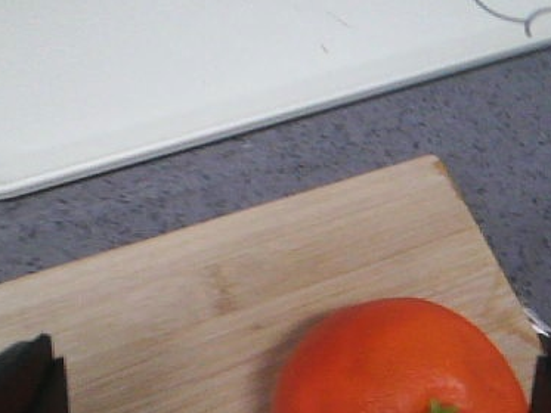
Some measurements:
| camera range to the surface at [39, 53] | 30.0 centimeters |
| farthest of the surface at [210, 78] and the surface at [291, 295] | The surface at [210, 78] |
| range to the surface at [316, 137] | 29.8 centimeters |
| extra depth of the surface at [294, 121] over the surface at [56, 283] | 6.0 centimeters |
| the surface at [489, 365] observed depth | 18.8 centimeters |
